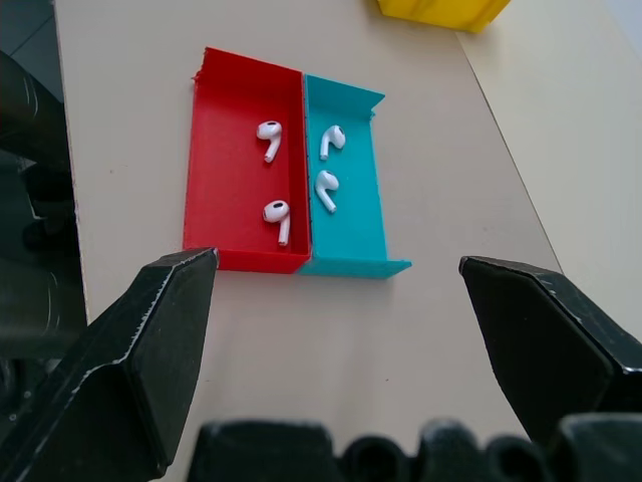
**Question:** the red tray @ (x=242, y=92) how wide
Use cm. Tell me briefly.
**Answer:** Edge to edge, the red tray @ (x=242, y=92) spans 7.9 centimetres.

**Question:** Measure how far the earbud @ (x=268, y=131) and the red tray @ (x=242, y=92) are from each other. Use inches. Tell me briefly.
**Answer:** The straight-line distance between the earbud @ (x=268, y=131) and the red tray @ (x=242, y=92) is 1.7 inches.

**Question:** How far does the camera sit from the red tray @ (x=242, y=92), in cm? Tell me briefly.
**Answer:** Measured from the camera, the red tray @ (x=242, y=92) is 30.0 centimetres away.

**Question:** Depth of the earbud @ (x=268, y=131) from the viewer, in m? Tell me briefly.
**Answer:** The estimated depth of the earbud @ (x=268, y=131) from the camera is 0.284 metres.

